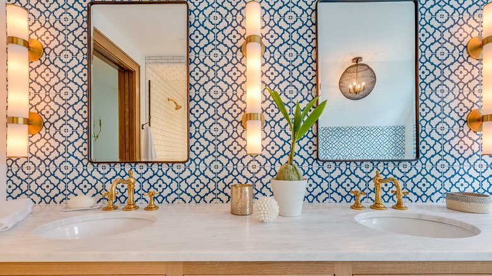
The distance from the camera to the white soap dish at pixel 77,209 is 1.065 m.
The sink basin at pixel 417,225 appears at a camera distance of 1.014 m.
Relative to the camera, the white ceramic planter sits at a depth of 0.978 m.
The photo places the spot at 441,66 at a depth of 1.180 m.
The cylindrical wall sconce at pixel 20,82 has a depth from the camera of 1.102 m.
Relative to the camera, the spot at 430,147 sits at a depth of 1.179 m.
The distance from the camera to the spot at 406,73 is 1.171 m.
